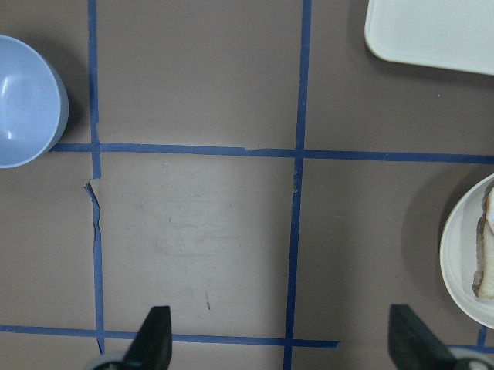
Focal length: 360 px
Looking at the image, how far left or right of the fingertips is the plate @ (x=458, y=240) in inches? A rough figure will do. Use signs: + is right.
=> 9
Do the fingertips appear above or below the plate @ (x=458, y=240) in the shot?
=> below
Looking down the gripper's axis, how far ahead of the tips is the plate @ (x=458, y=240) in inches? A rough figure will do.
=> 10
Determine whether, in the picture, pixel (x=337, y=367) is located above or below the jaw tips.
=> below
